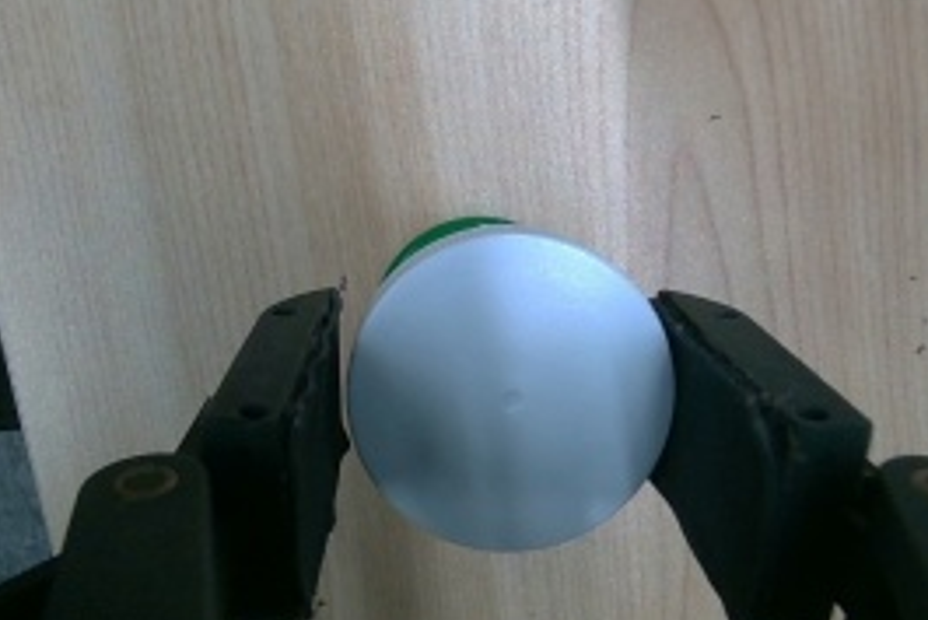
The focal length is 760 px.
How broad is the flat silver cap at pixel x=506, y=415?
Around 3.9 cm.
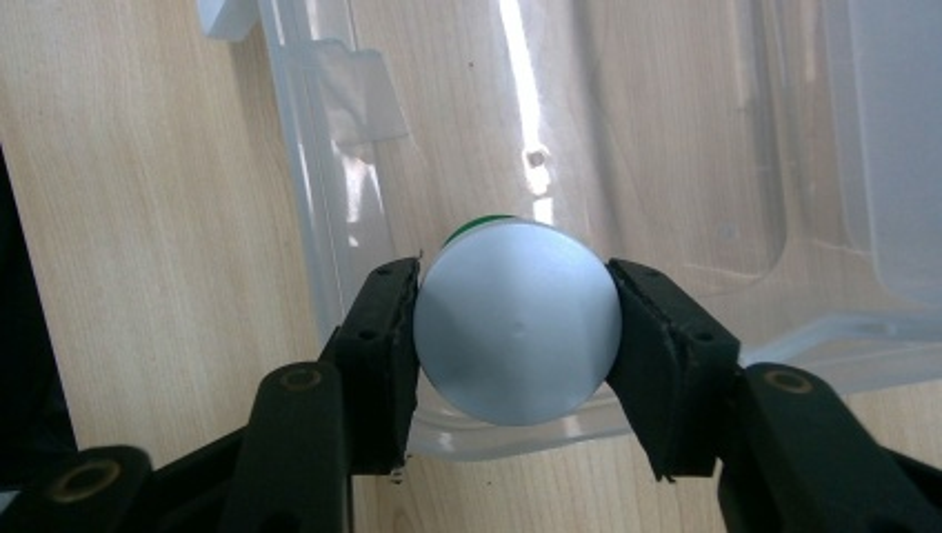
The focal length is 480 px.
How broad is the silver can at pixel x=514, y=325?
Around 3.9 cm.
